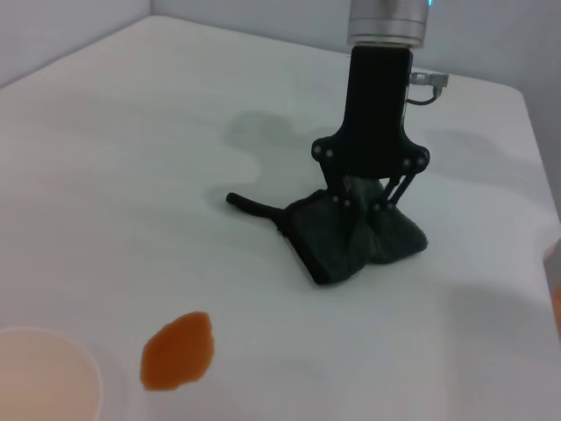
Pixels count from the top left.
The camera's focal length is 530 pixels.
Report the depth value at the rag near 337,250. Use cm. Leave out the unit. 41.0
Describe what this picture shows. A robot gripper with black fingers is over a dark crumpled cloth on a white table, with an orange item and a pale rounded object nearby.
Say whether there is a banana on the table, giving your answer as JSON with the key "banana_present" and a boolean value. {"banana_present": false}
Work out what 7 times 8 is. It is 56.
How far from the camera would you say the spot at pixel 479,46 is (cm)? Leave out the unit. 79.5
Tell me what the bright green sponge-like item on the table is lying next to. The sponge-like item on the table is orange, not bright green, and it lies near a pale rounded object.
